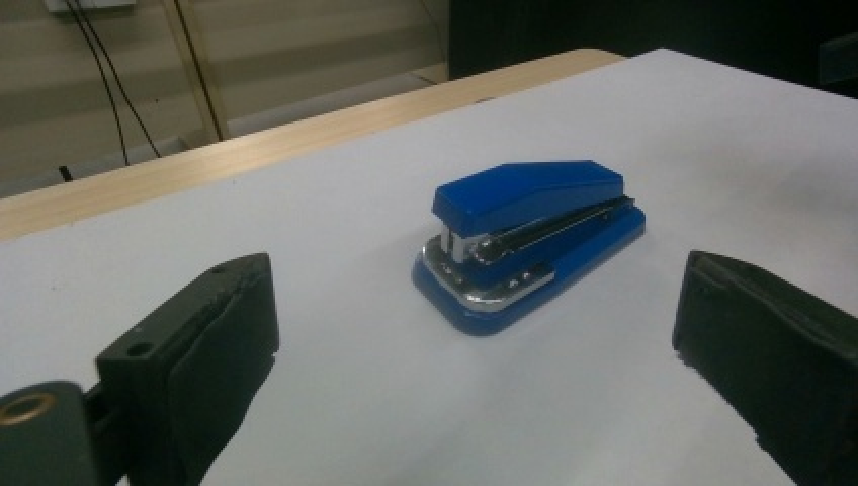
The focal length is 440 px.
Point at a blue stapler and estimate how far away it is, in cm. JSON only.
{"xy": [537, 217], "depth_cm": 19.9}
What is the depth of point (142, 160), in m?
1.20
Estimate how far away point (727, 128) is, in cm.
35.7
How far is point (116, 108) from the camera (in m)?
1.09
